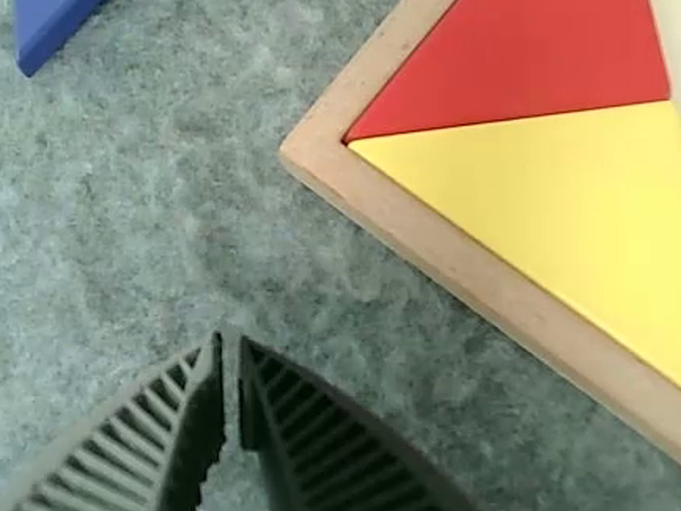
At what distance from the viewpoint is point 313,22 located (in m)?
0.178

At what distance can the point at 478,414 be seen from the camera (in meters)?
0.158

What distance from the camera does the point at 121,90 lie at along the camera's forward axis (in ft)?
0.574

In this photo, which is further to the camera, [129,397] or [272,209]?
[272,209]

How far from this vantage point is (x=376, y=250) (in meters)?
0.166

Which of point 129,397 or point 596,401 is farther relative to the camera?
point 596,401

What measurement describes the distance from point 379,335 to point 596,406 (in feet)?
0.159

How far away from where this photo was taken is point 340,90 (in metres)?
0.165

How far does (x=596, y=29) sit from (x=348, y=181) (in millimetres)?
65

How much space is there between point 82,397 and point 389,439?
0.088 metres

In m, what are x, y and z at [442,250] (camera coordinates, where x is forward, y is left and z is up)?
(0.157, -0.022, 0.001)

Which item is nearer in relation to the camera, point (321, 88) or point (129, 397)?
point (129, 397)

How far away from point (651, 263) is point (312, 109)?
0.080 m

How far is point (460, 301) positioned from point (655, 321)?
0.128 feet

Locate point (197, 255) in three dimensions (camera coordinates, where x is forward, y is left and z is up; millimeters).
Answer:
(167, 34, 0)

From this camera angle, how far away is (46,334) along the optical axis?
16.4cm

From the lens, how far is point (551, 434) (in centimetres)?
15.7

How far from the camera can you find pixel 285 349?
0.161 metres

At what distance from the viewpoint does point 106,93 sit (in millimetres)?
175

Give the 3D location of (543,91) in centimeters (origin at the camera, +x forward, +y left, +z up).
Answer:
(16.2, -4.5, 3.6)

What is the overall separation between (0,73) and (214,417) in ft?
0.369
